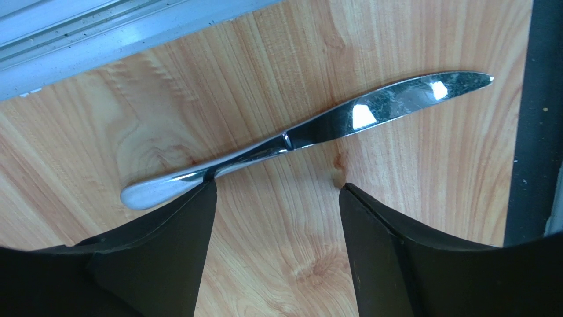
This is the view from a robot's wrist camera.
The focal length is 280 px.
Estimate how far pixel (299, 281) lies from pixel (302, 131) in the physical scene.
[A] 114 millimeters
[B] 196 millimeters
A
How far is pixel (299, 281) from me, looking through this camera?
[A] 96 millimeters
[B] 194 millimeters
B
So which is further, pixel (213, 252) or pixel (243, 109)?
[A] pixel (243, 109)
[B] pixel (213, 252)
B
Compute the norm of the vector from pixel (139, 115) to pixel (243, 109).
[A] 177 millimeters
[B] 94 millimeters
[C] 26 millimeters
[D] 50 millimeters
D
